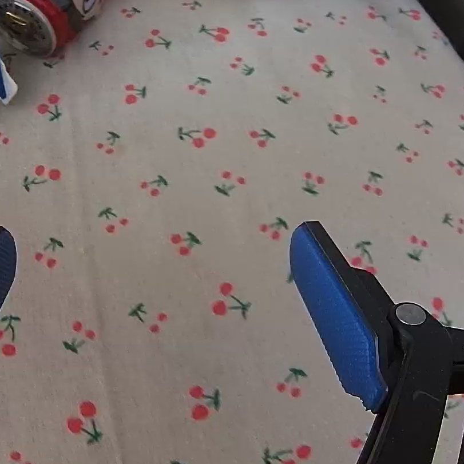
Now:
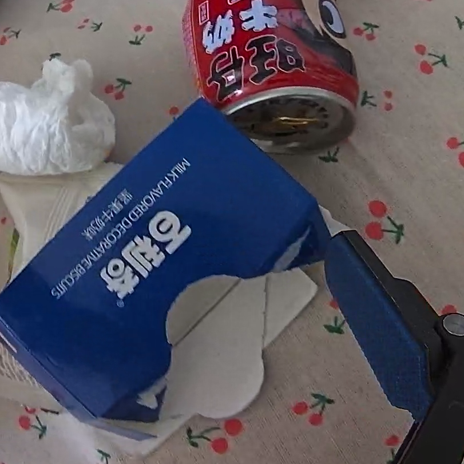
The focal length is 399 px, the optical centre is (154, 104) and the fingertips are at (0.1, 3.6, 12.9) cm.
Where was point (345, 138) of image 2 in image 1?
[61, 56]
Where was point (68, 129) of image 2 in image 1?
out of view
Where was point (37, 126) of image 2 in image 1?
out of view
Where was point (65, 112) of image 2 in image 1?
out of view
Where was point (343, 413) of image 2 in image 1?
out of view
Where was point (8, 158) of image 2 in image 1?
out of view
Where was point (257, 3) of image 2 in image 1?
out of view
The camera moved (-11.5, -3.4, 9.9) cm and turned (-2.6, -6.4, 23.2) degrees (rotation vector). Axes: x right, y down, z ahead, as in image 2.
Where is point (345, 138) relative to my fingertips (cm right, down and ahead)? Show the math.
Same point in image 1: (61, 56)
Lens distortion: too large to triangulate
Depth by eye ≈ 13.5 cm
Right of the camera ≈ 7.0 cm
Down from the camera ≈ 1.3 cm
From the fingertips = (right, down, depth) - fingertips = (7.0, 1.3, 13.5) - (0.1, 3.6, 12.9) = (6.9, -2.3, 0.6) cm
Between the fingers? no
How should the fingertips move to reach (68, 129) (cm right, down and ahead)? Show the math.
Same point in image 1: out of view, so can't triangulate
Depth by eye ≈ 14.2 cm
Right of the camera = (x - centre x) · depth / focal length = (68 - 154) · 14.2 / 399 = -3.1 cm
Down from the camera = (y - centre y) · depth / focal length = (129 - 104) · 14.2 / 399 = 0.9 cm
From the fingertips = (right, down, depth) - fingertips = (-3.1, 0.9, 14.2) - (0.1, 3.6, 12.9) = (-3.2, -2.7, 1.3) cm
Between the fingers? no
